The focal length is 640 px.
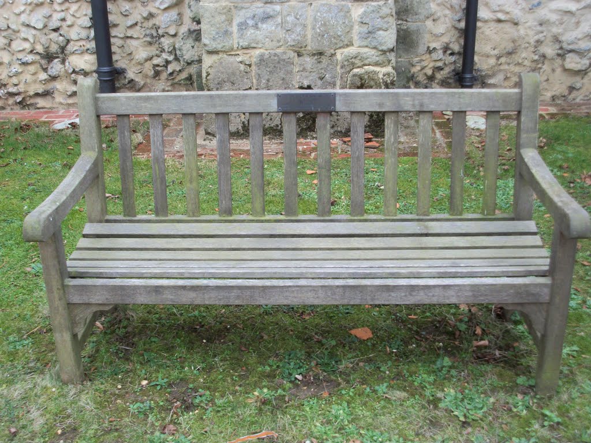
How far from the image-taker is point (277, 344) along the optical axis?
312 cm

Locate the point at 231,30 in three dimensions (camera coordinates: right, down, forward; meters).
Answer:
(-0.54, -1.61, 5.44)

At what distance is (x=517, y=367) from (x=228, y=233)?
1430 millimetres

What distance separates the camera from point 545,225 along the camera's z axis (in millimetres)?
4168

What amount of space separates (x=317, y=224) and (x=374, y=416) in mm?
914

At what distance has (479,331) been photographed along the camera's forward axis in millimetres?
3119

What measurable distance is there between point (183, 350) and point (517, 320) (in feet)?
5.37

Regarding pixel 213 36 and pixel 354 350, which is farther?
pixel 213 36

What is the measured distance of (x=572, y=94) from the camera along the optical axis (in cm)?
662

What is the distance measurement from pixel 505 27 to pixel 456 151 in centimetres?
409

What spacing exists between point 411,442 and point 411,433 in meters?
0.05

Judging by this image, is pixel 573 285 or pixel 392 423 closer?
pixel 392 423

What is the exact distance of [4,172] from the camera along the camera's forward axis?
5.27 meters

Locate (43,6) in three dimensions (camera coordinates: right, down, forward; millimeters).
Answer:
(-2584, -2205, 6609)

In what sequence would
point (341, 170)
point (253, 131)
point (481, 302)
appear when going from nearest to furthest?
point (481, 302) < point (253, 131) < point (341, 170)

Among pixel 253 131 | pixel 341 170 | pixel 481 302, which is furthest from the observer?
pixel 341 170

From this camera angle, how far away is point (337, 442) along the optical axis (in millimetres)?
2455

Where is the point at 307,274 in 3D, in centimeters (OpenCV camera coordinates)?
(5, 22, 261)

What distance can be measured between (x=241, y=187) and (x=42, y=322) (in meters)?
2.01

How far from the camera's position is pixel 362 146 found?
118 inches

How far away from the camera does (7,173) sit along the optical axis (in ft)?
17.2

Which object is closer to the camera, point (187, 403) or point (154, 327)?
point (187, 403)

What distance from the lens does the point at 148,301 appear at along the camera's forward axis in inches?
104
